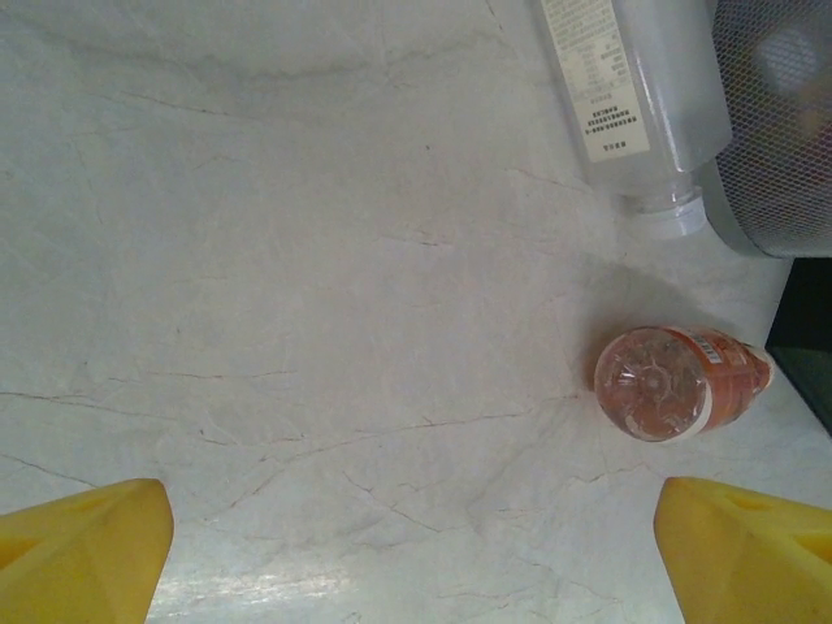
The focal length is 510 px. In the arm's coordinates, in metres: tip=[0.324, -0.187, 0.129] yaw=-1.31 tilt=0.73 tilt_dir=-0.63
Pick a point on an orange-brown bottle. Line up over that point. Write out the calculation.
Orange-brown bottle: pixel (668, 382)
Where the gripper would land: (238, 408)
Error right in the image ≈ 0.187 m
Error up in the image ≈ -0.003 m
Image right, in the arm's axes = (cos(yaw), sin(yaw)) = (cos(-1.31), sin(-1.31)) = (0.258, -0.966)
Image up, in the arm's axes = (-sin(yaw), cos(yaw)) = (0.966, 0.258)
Move = error right * image right + error up * image up = 0.187 * (0.258, -0.966) + (-0.003) * (0.966, 0.258) = (0.045, -0.181) m
Goal = tip + move = (0.324, -0.187) + (0.045, -0.181) = (0.369, -0.368) m
Length of the move = sqrt(0.045^2 + (-0.181)^2) = 0.187 m
Already lined up (within 0.02 m)? 0.187 >= 0.02, so no
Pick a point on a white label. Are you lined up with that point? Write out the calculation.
White label: pixel (581, 25)
Where the gripper would land: (238, 408)
Error right in the image ≈ 0.142 m
Error up in the image ≈ 0.159 m
Image right, in the arm's axes = (cos(yaw), sin(yaw)) = (cos(-1.31), sin(-1.31)) = (0.258, -0.966)
Image up, in the arm's axes = (-sin(yaw), cos(yaw)) = (0.966, 0.258)
Move = error right * image right + error up * image up = 0.142 * (0.258, -0.966) + 0.159 * (0.966, 0.258) = (0.190, -0.096) m
Goal = tip + move = (0.324, -0.187) + (0.190, -0.096) = (0.514, -0.283) m
Length of the move = sqrt(0.190^2 + (-0.096)^2) = 0.213 m
Lined up (within 0.02 m)? 0.213 >= 0.02, so no
